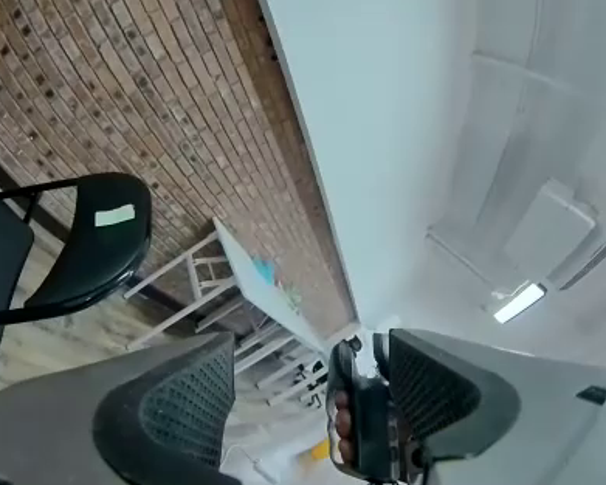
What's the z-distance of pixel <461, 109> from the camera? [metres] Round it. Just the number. 1.65
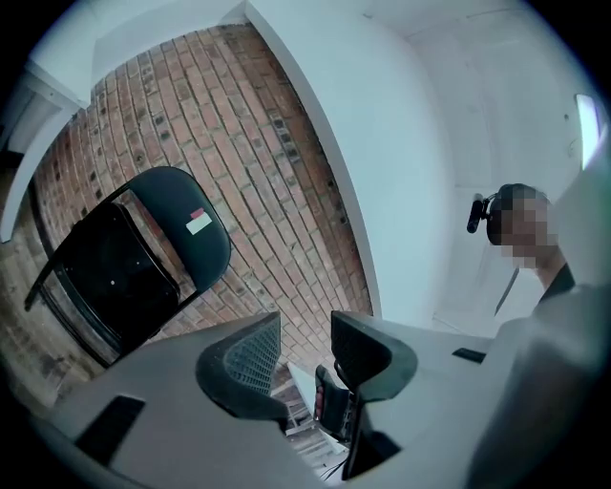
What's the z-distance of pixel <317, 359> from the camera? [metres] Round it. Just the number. 0.88
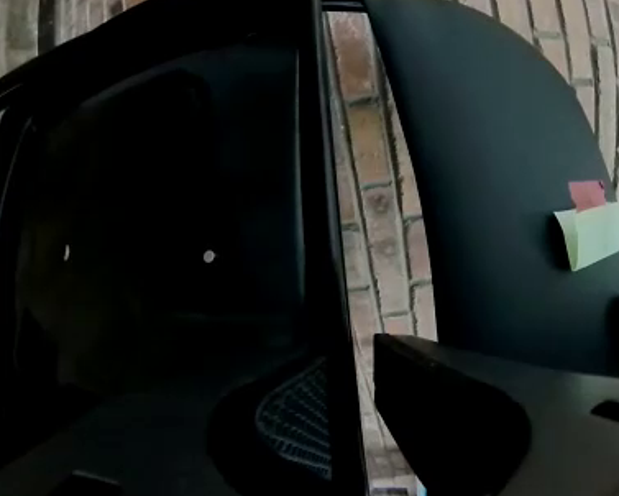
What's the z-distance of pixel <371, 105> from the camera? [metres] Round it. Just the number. 0.29
